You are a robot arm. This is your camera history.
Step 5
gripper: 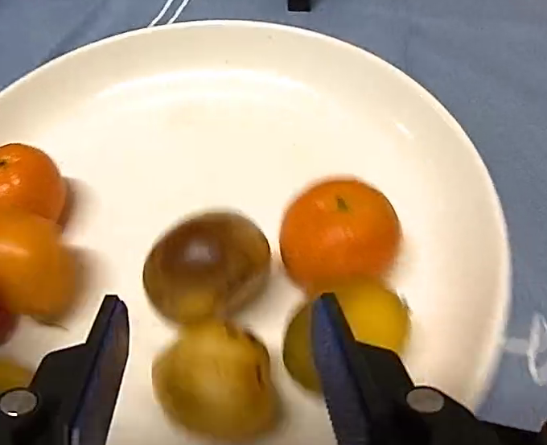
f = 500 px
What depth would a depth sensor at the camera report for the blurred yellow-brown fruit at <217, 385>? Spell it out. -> Thirteen centimetres
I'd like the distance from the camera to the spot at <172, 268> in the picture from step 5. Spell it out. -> Fifteen centimetres
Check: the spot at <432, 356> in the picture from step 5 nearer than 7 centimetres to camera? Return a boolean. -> False
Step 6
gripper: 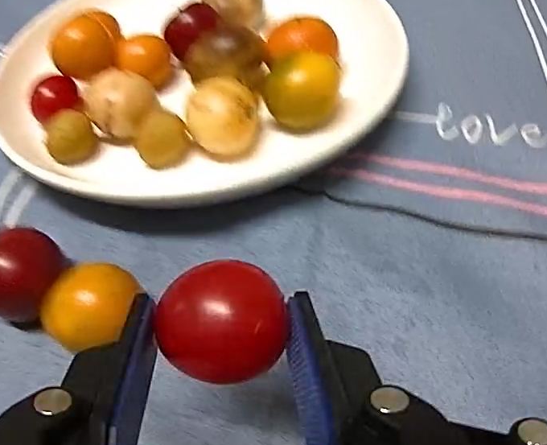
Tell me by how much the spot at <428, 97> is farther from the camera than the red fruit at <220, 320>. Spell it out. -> Seventeen centimetres
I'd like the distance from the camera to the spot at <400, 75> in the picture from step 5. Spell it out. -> Twenty-one centimetres
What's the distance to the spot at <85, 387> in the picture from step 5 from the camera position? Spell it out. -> Eight centimetres
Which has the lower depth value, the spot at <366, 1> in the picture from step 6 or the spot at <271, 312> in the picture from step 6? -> The spot at <271, 312> in the picture from step 6
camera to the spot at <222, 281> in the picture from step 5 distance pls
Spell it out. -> Fifteen centimetres
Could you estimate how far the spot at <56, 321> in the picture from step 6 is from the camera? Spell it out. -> Seventeen centimetres
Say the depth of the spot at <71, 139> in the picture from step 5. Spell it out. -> Twenty-four centimetres
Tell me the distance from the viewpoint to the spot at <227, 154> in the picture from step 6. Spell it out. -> Twenty-four centimetres
